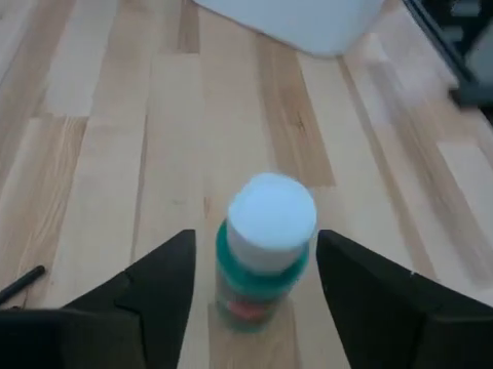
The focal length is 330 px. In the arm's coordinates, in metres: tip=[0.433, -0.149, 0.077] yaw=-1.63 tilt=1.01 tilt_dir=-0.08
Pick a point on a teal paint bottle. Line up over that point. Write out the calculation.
Teal paint bottle: pixel (261, 269)
Going straight down, the gripper lands at: (263, 245)
Error right in the image ≈ -0.001 m
Error up in the image ≈ -0.009 m
Image right, in the arm's axes = (cos(yaw), sin(yaw)) = (cos(-1.63), sin(-1.63)) = (-0.059, -0.998)
Image up, in the arm's axes = (-sin(yaw), cos(yaw)) = (0.998, -0.059)
Move = error right × image right + error up × image up = -0.001 × (-0.059, -0.998) + (-0.009) × (0.998, -0.059) = (-0.009, 0.002) m
New position = tip + move = (0.433, -0.149) + (-0.009, 0.002) = (0.424, -0.147) m
Distance to move = √((-0.009)² + 0.002²) = 0.009 m
Lined up before the move (within 0.02 m)? 0.009 < 0.02, so yes
